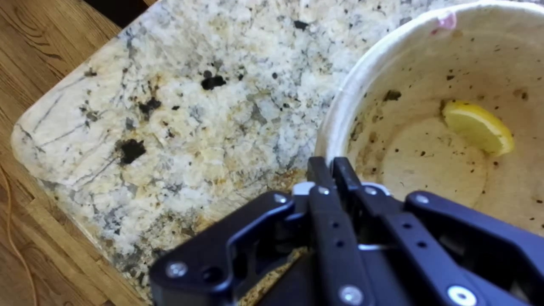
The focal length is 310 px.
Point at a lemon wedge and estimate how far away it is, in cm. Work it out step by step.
Location: (477, 127)
Edges: (444, 103), (512, 149)
Apparent size = sqrt((512 - 444)^2 + (149 - 103)^2) = 82 px
Physical size ≈ 5.7 cm
Depth = focal length * physical size / apparent size = 310 * 5.7 / 82 = 21.5 cm
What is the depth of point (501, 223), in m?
0.11
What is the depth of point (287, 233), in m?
0.12
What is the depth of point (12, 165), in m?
1.12
